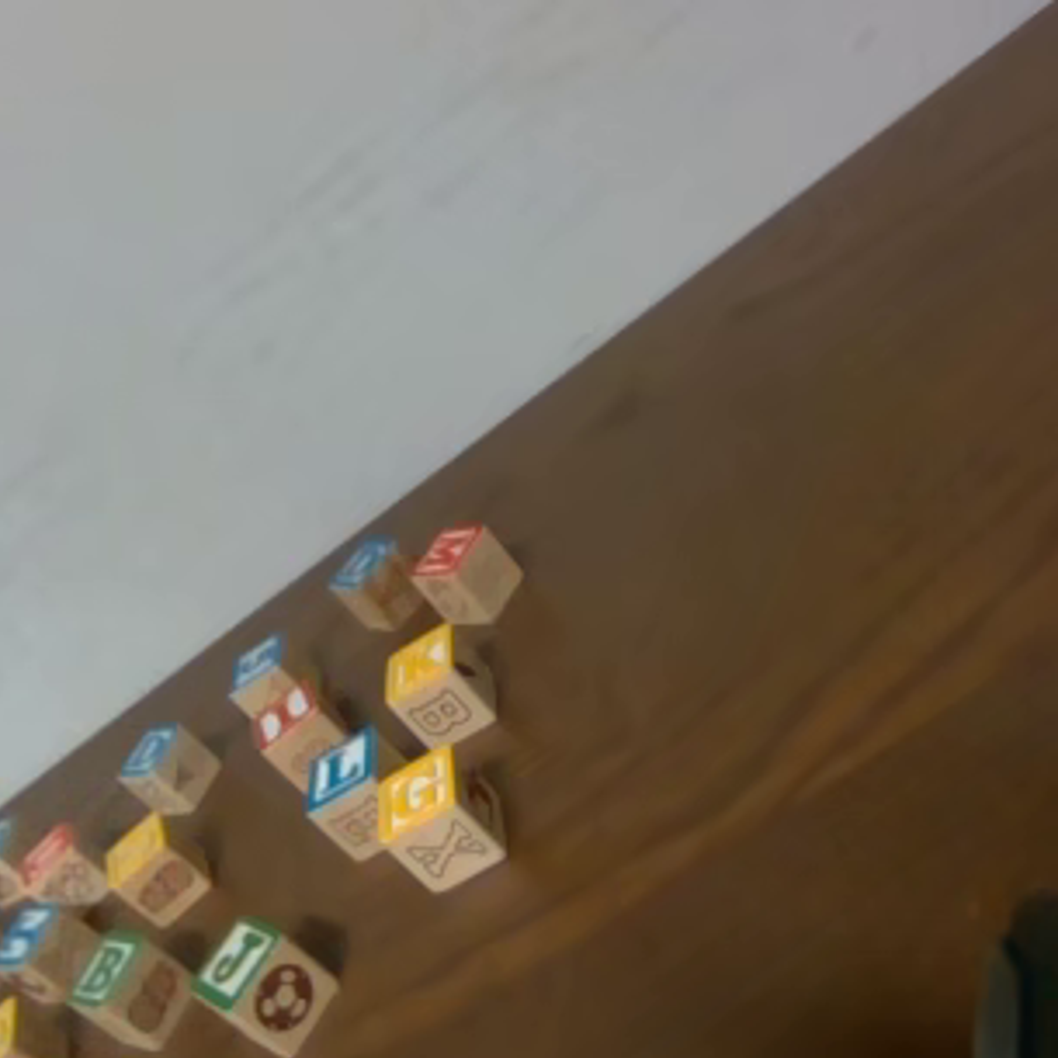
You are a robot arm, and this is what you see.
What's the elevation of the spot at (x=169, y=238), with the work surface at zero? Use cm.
17.9 centimetres
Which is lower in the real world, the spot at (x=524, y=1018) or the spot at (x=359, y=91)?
the spot at (x=524, y=1018)
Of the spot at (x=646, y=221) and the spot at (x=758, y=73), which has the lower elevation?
the spot at (x=646, y=221)
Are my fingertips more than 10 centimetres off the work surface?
yes
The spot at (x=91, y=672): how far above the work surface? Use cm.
2.8 centimetres
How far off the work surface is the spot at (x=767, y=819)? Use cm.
0.0 centimetres
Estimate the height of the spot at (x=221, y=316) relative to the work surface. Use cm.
13.6 centimetres
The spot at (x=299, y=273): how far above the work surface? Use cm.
12.8 centimetres
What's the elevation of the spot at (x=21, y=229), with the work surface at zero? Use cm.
22.6 centimetres
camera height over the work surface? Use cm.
23.2 centimetres
